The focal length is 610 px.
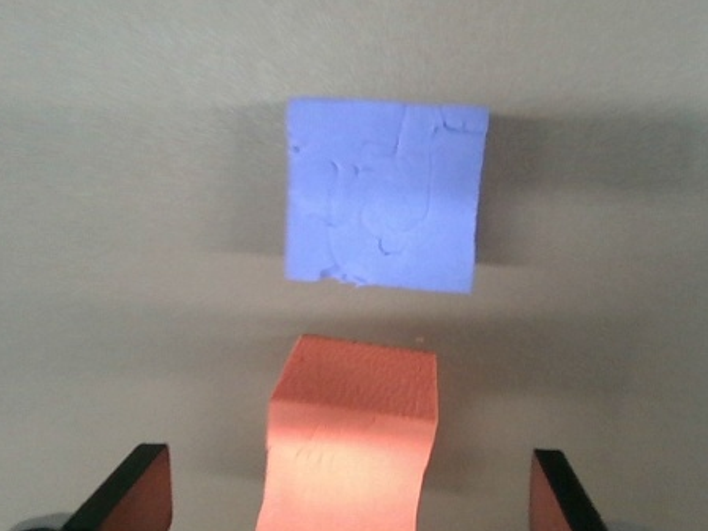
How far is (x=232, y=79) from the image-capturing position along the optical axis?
0.245m

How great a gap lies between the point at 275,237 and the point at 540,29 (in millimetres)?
134

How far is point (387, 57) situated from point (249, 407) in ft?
0.538

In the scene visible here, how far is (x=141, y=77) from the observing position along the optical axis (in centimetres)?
24.8

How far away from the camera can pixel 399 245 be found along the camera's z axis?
7.73 inches

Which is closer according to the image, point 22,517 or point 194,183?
point 194,183

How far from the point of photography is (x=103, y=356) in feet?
0.927

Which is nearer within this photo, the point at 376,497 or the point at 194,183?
the point at 376,497

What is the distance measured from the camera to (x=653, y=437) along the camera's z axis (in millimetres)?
265

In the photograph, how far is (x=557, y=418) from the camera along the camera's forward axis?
0.267 metres

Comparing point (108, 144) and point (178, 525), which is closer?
point (108, 144)

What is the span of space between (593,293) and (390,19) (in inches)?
5.46

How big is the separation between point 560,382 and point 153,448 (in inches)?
7.06

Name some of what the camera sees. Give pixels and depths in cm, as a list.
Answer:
- orange block (354, 454): 21.9 cm
- purple-blue block (385, 194): 19.3 cm

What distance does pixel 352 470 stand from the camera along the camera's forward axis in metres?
0.220

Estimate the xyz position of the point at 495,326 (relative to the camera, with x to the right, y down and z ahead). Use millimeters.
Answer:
(61, 26, 260)

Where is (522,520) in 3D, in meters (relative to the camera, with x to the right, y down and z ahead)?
(0.079, 0.119, 0.283)

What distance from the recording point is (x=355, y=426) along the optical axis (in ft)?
0.710
